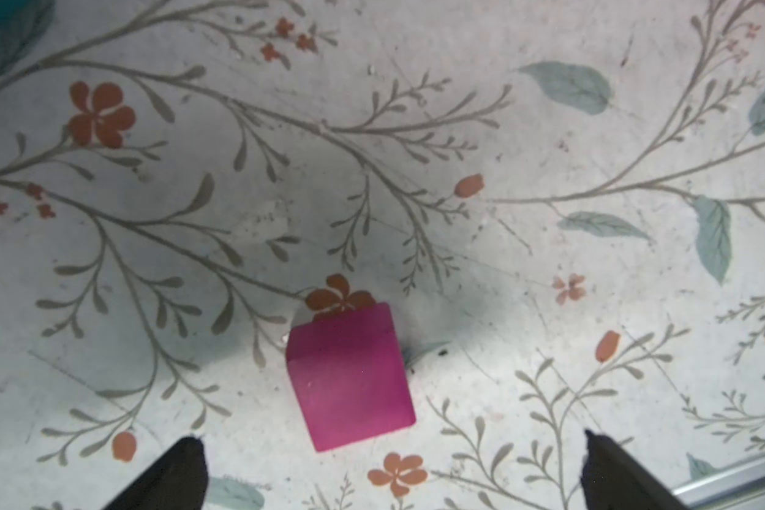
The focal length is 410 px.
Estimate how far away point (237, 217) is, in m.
0.106
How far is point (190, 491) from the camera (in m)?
0.089
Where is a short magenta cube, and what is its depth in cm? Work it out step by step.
Pixel: (344, 362)
Edges: (295, 392), (403, 362)
Size in the image = sqrt((403 - 295)^2 + (392 - 362)^2) = 112 px
Actual size: about 2.9 cm
Depth = focal length * actual size / size in the image = 410 * 2.9 / 112 = 10.6 cm
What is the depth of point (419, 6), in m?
0.096
